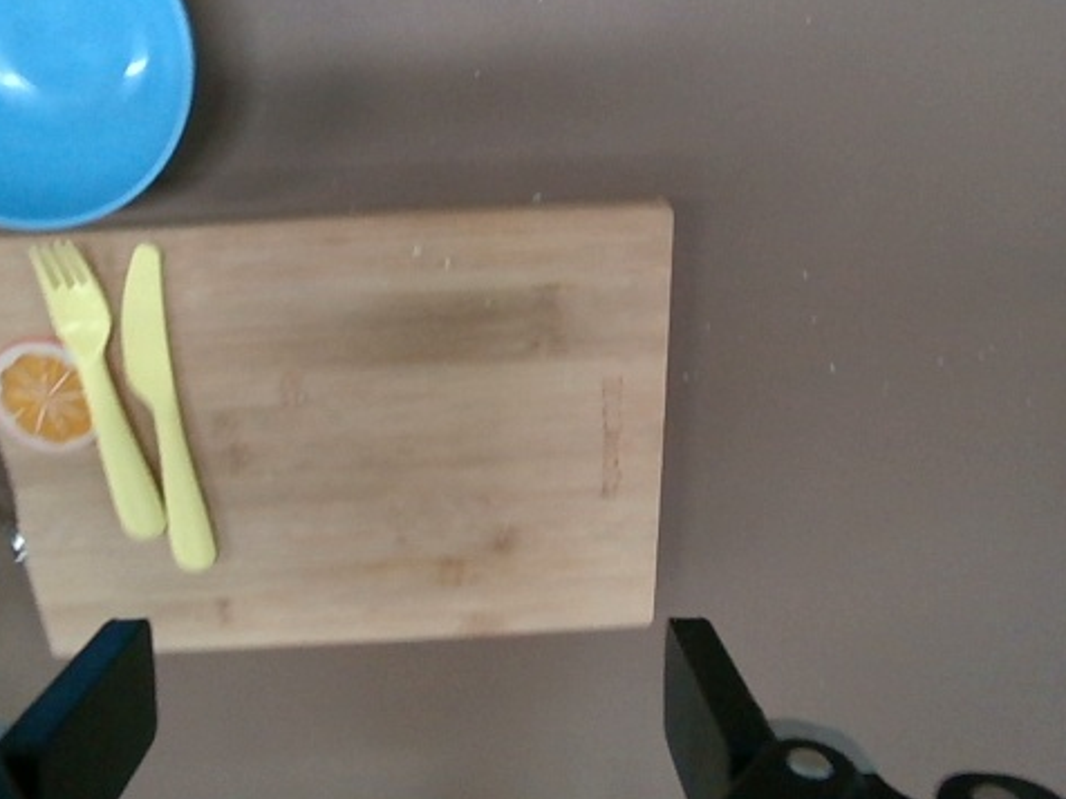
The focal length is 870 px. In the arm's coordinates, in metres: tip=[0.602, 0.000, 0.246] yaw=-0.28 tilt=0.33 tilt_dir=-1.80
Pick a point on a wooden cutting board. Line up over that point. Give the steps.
Wooden cutting board: at (422, 395)
Where the gripper would land: (430, 230)
Offset right in the image ~ -0.007 m
Offset up in the image ~ -0.081 m
Image right, in the arm's axes = (cos(yaw), sin(yaw)) = (cos(-0.28), sin(-0.28)) = (0.961, -0.276)
Image up, in the arm's axes = (-sin(yaw), cos(yaw)) = (0.276, 0.961)
Move = offset right * image right + offset up * image up = -0.007 * (0.961, -0.276) + (-0.081) * (0.276, 0.961) = (-0.029, -0.076) m
Goal = tip + move = (0.602, 0.000) + (-0.029, -0.076) = (0.573, -0.076) m
Distance to move = sqrt((-0.029)**2 + (-0.076)**2) = 0.081 m
Lined up before moving (within 0.02 m)? 0.081 >= 0.02, so no
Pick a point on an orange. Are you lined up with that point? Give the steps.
Orange: at (34, 383)
Where the gripper would land: (430, 230)
Offset right in the image ~ -0.187 m
Offset up in the image ~ -0.066 m
Image right, in the arm's axes = (cos(yaw), sin(yaw)) = (cos(-0.28), sin(-0.28)) = (0.961, -0.276)
Image up, in the arm's axes = (-sin(yaw), cos(yaw)) = (0.276, 0.961)
Move = offset right * image right + offset up * image up = -0.187 * (0.961, -0.276) + (-0.066) * (0.276, 0.961) = (-0.198, -0.012) m
Goal = tip + move = (0.602, 0.000) + (-0.198, -0.012) = (0.404, -0.012) m
Distance to move = sqrt((-0.198)**2 + (-0.012)**2) = 0.198 m
Lined up (within 0.02 m)? 0.198 >= 0.02, so no
